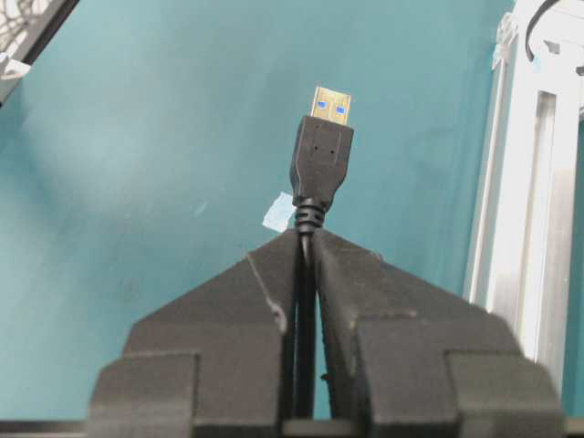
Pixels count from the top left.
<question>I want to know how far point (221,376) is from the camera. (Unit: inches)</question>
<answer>It's about 2.7 inches away.</answer>
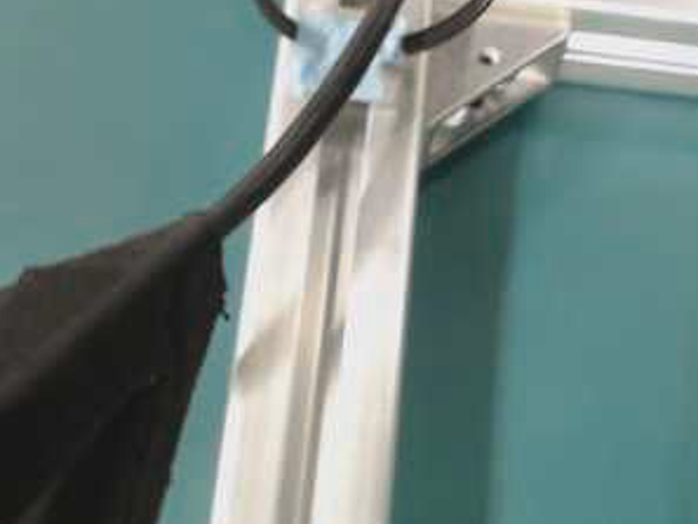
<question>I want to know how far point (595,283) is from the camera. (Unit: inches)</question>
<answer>It's about 12.0 inches away.</answer>
